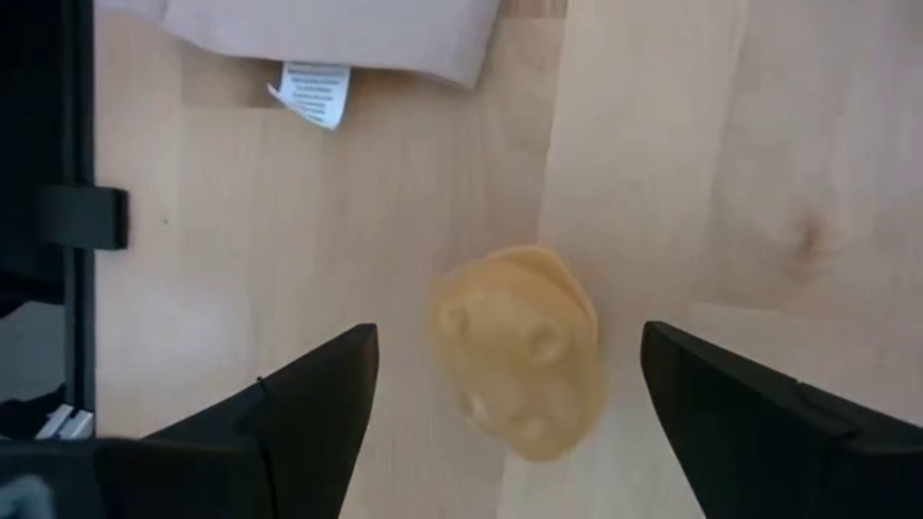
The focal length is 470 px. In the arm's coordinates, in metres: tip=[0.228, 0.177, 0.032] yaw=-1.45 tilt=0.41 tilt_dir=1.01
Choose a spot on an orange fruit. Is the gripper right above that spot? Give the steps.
Orange fruit: at (519, 353)
Where the gripper would land: (520, 328)
Gap right in the image ≈ 0.000 m
Gap up in the image ≈ -0.006 m
Image right, in the arm's axes = (cos(yaw), sin(yaw)) = (cos(-1.45), sin(-1.45)) = (0.121, -0.993)
Image up, in the arm's axes = (-sin(yaw), cos(yaw)) = (0.993, 0.121)
Move = gap right · image right + gap up · image up = 0.000 · (0.121, -0.993) + (-0.006) · (0.993, 0.121) = (-0.006, -0.001) m
New position = tip + move = (0.228, 0.177) + (-0.006, -0.001) = (0.222, 0.176) m
Distance to move = √((-0.006)² + (-0.001)²) = 0.006 m
Lined up (within 0.02 m)? 0.006 < 0.02, so yes
